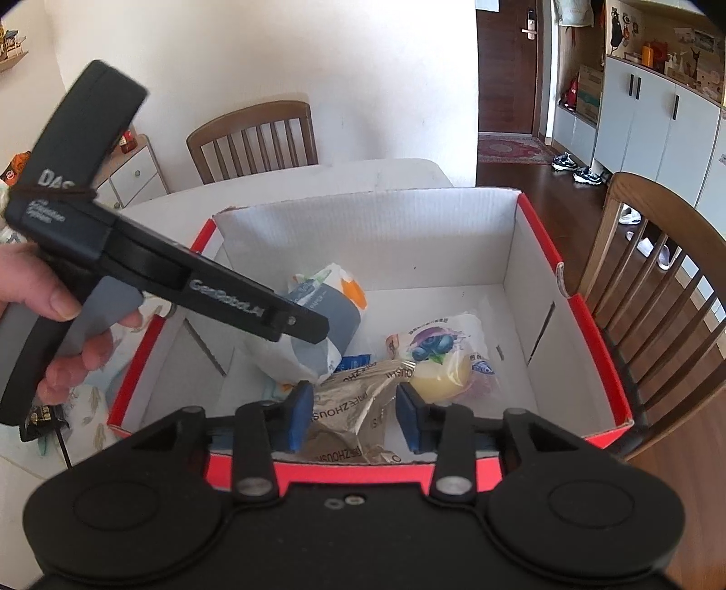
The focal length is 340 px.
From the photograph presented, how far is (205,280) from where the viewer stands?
0.390 feet

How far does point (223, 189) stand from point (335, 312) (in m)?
0.446

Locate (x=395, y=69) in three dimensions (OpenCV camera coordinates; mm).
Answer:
(135, -817, 930)

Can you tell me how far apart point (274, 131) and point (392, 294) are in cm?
101.2

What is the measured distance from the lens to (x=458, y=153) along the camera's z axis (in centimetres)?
116.0

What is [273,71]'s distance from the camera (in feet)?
3.031

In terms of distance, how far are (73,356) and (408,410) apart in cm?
15.5

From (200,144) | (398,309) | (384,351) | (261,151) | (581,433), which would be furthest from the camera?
(261,151)

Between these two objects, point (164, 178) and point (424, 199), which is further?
point (164, 178)

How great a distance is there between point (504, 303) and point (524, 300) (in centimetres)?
4.6

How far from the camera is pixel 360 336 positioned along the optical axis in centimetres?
30.4

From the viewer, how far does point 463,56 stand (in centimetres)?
86.9

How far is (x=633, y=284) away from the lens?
51.9cm

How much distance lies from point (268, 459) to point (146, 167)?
1.409 m

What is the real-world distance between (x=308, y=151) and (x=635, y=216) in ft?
6.236

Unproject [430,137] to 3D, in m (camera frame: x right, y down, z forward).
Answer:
(0.279, -0.644, 1.117)

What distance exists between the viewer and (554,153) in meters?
2.181

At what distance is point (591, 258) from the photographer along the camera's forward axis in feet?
2.013

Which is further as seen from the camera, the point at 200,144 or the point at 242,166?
the point at 242,166

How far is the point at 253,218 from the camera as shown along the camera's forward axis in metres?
0.283

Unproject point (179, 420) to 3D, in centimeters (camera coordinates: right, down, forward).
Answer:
(-4.7, 2.9, 7.8)

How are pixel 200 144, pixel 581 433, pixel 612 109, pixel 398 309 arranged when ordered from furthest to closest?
pixel 612 109 > pixel 200 144 > pixel 398 309 > pixel 581 433

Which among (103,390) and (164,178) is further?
(164,178)
